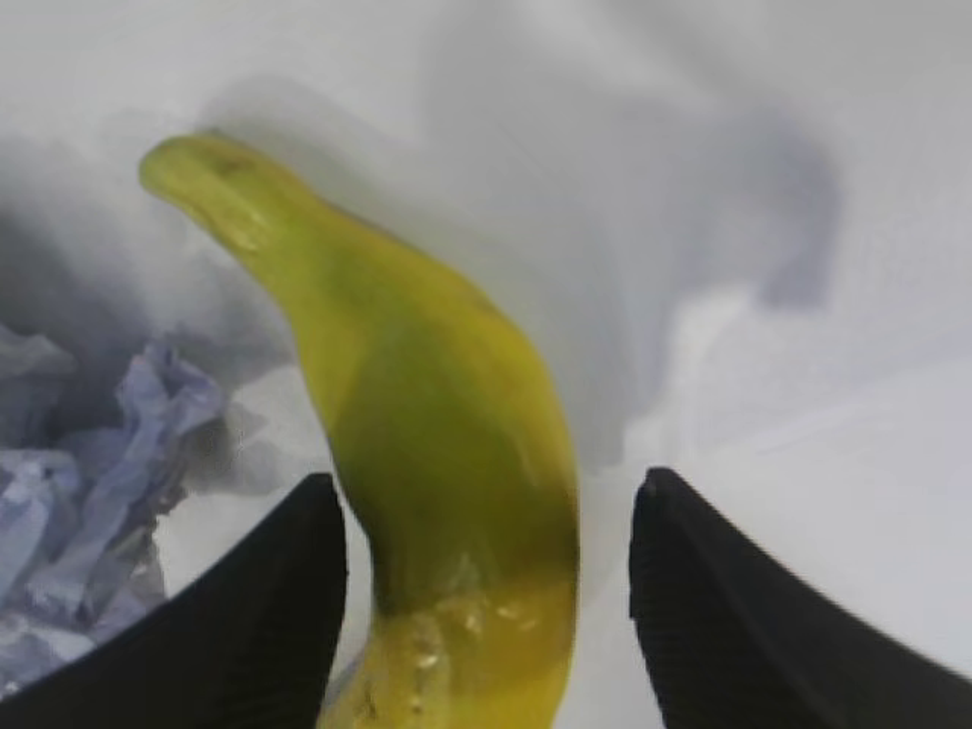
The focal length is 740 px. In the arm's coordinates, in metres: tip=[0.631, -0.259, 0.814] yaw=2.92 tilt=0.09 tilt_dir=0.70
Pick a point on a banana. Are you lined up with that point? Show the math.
Banana: pixel (433, 395)
Spot straight below the gripper: (481, 492)
Gap right in the image ≈ -0.007 m
Gap up in the image ≈ 0.025 m
Image right, in the arm's axes = (cos(yaw), sin(yaw)) = (cos(2.92), sin(2.92)) = (-0.976, 0.220)
Image up, in the arm's axes = (-sin(yaw), cos(yaw)) = (-0.220, -0.976)
Move = gap right * image right + gap up * image up = -0.007 * (-0.976, 0.220) + 0.025 * (-0.220, -0.976) = (0.001, -0.026) m
Goal = tip + move = (0.631, -0.259) + (0.001, -0.026) = (0.632, -0.285) m
Length of the move = sqrt(0.001^2 + (-0.026)^2) = 0.026 m
Lined up (within 0.02 m)? 0.026 >= 0.02, so no
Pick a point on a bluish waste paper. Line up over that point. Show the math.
Bluish waste paper: pixel (82, 494)
Spot straight below the gripper: (481, 492)
Gap right in the image ≈ -0.055 m
Gap up in the image ≈ 0.011 m
Image right, in the arm's axes = (cos(yaw), sin(yaw)) = (cos(2.92), sin(2.92)) = (-0.976, 0.220)
Image up, in the arm's axes = (-sin(yaw), cos(yaw)) = (-0.220, -0.976)
Move = gap right * image right + gap up * image up = -0.055 * (-0.976, 0.220) + 0.011 * (-0.220, -0.976) = (0.051, -0.023) m
Goal = tip + move = (0.631, -0.259) + (0.051, -0.023) = (0.682, -0.282) m
Length of the move = sqrt(0.051^2 + (-0.023)^2) = 0.056 m
Lined up already (within 0.02 m)? 0.056 >= 0.02, so no
